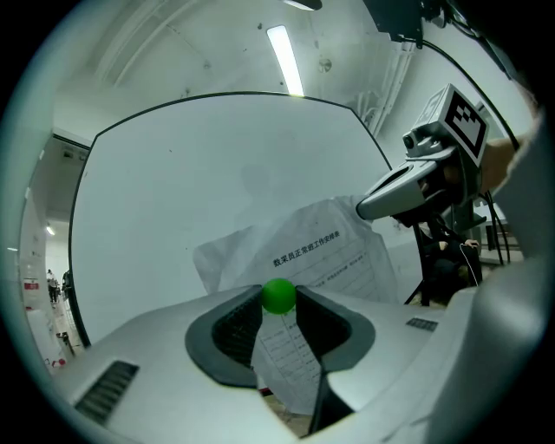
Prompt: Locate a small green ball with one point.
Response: (278,295)

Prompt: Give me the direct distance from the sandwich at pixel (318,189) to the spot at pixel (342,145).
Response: I don't see any sandwich in this image.

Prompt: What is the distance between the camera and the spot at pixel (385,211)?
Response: The camera is 4.8 inches from the spot at pixel (385,211).

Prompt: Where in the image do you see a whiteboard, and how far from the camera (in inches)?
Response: (191,182), 9.3 inches

